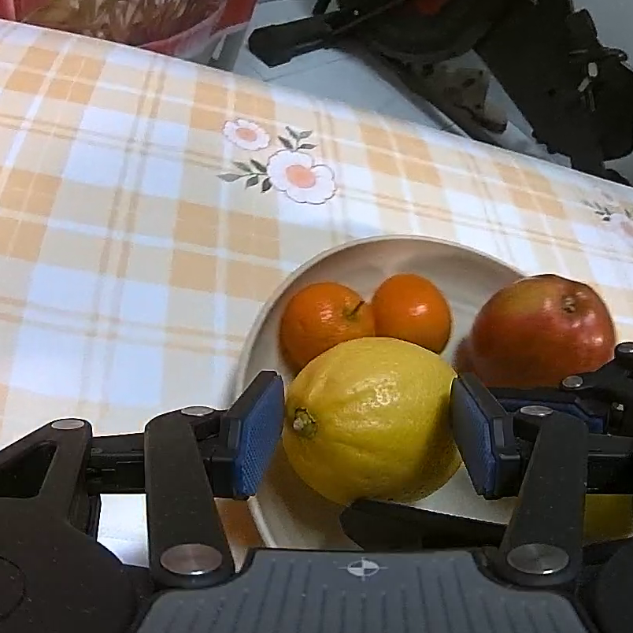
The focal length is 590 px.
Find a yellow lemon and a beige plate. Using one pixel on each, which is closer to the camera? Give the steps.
Yellow lemon: pixel (369, 408), depth ≈ 14.8 cm
Beige plate: pixel (290, 518), depth ≈ 17.8 cm
Comparison: 14.8 < 17.8
Answer: yellow lemon
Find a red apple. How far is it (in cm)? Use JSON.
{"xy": [544, 330], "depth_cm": 22.7}
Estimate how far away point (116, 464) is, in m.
0.09
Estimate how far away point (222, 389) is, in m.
0.21
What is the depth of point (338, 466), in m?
0.15
